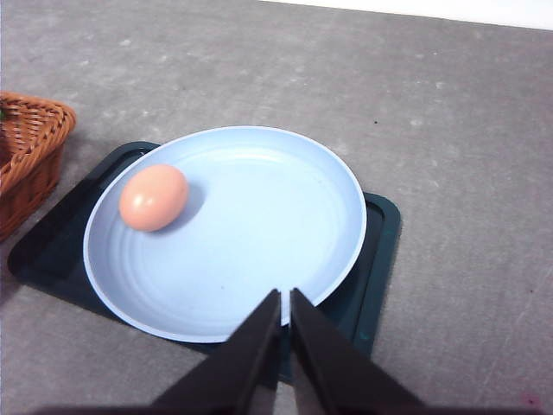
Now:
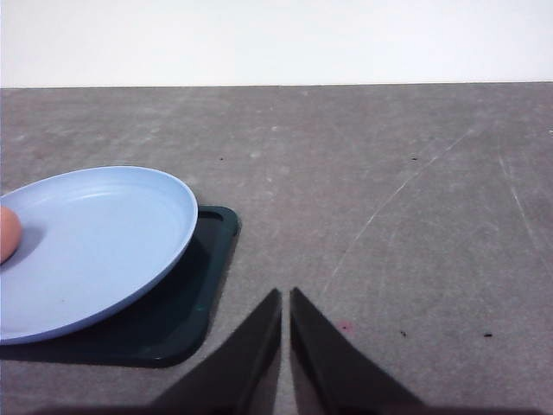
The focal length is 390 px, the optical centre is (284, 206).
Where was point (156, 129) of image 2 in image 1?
[301, 67]
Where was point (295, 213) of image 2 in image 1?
[467, 221]
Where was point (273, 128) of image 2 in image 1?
[437, 84]
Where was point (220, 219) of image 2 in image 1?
[381, 214]
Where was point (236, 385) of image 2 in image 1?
on the gripper
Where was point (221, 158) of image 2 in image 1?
[376, 121]
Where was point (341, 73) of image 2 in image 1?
[530, 14]
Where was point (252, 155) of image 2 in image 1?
[413, 122]
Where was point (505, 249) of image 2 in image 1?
out of view
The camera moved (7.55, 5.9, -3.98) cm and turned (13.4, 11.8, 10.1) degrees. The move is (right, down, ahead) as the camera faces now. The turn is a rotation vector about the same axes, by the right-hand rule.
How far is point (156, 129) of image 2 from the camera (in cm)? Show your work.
Match in image 1: (301, 67)
Lens distortion: small
Corrected for the turn = (301, 67) rotated by (-13.4, -11.8, -10.1) degrees = (205, 168)
Disparity in x = 205 - 156 = 49 px
Pixels from centre = 205 - 284 = -79 px
Depth = (focal length * move right - pixels from centre * move ahead) / disparity = (390 * 7.55 - (-79) * (-3.98)) / 49 = (2944.5 - 314.42) / 49 = 2630.08 / 49 = 53.7 cm
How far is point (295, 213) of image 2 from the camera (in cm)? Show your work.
Match in image 1: (467, 221)
Lens distortion: small
Corrected for the turn = (467, 221) rotated by (-13.4, -11.8, -10.1) degrees = (388, 286)
Disparity in x = 388 - 295 = 93 px
Pixels from centre = 388 - 284 = 104 px
Depth = (focal length * move right - pixels from centre * move ahead) / disparity = (390 * 7.55 - 104 * (-3.98)) / 93 = (2944.5 - (-413.92)) / 93 = 3358.42 / 93 = 36.1 cm
